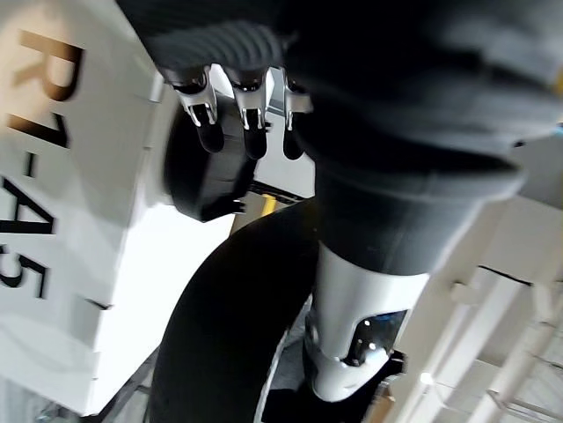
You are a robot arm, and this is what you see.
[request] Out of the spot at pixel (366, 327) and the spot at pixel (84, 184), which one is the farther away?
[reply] Farther: the spot at pixel (84, 184)
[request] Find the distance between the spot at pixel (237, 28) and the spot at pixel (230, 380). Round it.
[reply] I'd say 13 cm.
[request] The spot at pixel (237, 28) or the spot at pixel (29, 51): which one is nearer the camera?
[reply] The spot at pixel (237, 28), I think.
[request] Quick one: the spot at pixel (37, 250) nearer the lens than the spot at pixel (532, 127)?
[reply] No
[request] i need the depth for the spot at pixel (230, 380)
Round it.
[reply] Estimated at 12 cm.
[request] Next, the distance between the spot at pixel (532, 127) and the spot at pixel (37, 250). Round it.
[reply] Straight line: 34 cm.
